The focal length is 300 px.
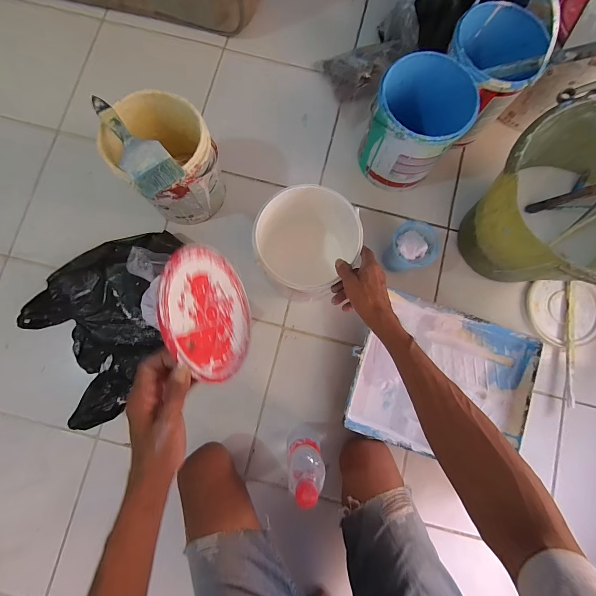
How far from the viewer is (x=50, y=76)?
799 millimetres

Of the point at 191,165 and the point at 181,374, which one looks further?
the point at 191,165

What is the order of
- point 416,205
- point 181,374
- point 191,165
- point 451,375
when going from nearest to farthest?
point 181,374, point 191,165, point 451,375, point 416,205

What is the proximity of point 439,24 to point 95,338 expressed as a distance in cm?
101.4

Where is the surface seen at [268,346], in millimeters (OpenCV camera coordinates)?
(-66, 107, 661)

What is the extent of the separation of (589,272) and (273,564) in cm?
65.7

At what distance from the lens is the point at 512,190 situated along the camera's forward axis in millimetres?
467

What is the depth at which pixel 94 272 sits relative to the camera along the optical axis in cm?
65.5

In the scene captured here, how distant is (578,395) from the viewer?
2.286ft

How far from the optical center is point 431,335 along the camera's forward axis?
2.092 feet

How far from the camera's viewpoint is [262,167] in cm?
71.5

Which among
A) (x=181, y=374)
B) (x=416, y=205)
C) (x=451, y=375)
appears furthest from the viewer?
(x=416, y=205)

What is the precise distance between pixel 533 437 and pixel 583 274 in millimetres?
409

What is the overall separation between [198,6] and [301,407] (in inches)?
36.41

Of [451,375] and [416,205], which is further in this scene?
[416,205]

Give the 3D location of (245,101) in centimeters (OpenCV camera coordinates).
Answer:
(-12.6, -46.9, 71.3)

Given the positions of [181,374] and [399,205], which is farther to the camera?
[399,205]

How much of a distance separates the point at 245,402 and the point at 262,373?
0.231 feet

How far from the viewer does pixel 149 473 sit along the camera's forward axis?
29.7 centimetres

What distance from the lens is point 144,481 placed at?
0.296 meters

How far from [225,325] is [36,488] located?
26.07 inches

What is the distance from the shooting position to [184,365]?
327 mm

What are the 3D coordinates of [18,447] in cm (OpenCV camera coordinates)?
(-62.1, 33.2, 66.4)
